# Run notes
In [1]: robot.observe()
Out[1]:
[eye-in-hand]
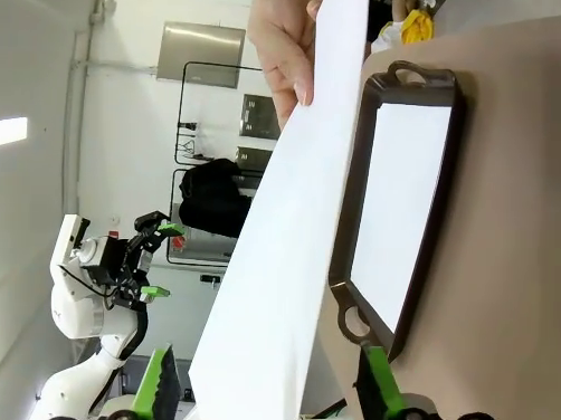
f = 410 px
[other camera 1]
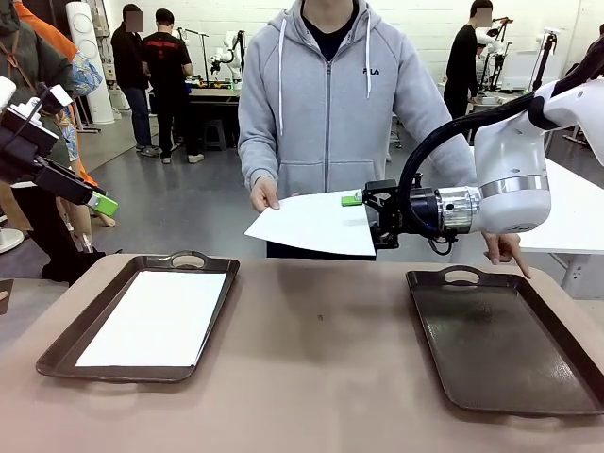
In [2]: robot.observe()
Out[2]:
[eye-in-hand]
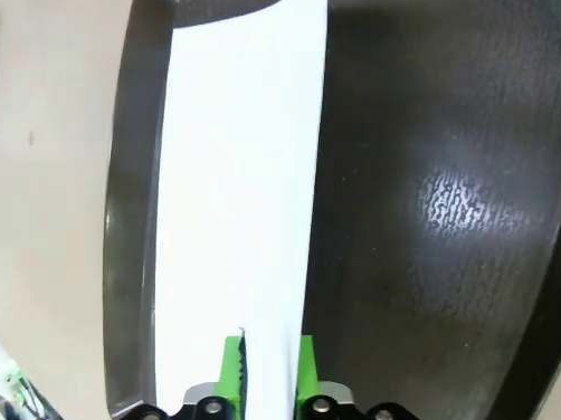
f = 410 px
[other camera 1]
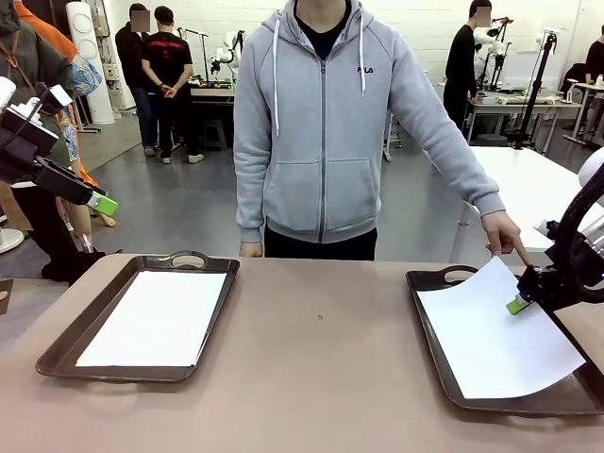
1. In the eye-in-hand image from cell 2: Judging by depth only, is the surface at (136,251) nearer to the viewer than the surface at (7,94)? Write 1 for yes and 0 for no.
1
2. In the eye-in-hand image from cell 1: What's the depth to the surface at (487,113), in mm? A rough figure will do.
Estimated at 326 millimeters.
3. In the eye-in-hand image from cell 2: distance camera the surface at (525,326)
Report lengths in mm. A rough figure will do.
About 157 millimeters from the camera.
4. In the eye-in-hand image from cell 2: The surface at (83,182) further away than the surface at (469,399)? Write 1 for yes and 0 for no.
1
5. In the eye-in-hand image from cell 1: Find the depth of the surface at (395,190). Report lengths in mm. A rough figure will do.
That's 513 millimeters.
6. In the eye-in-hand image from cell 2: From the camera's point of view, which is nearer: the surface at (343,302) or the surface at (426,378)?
Pretty sure it's the surface at (426,378).
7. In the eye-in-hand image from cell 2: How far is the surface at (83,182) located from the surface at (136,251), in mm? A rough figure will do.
Approximately 89 millimeters.
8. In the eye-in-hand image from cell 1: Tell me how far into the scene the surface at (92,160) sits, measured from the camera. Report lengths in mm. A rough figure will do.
Close to 3576 millimeters.
